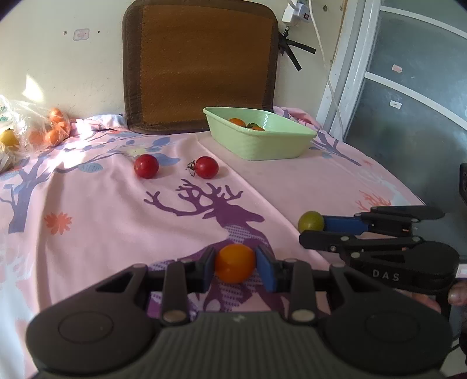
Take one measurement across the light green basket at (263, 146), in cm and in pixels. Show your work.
Real size ≈ 18.0 cm
Edge pixels: (210, 131), (312, 139)
Size in pixels = sqrt((312 - 210)^2 + (139 - 131)^2) = 102 px
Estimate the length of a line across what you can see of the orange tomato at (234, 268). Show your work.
Real size ≈ 2.8 cm
Edge pixels: (234, 284), (236, 243)
Size in pixels = sqrt((236 - 234)^2 + (284 - 243)^2) = 41 px
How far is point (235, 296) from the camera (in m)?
0.143
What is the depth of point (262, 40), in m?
0.427
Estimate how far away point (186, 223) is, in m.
0.193
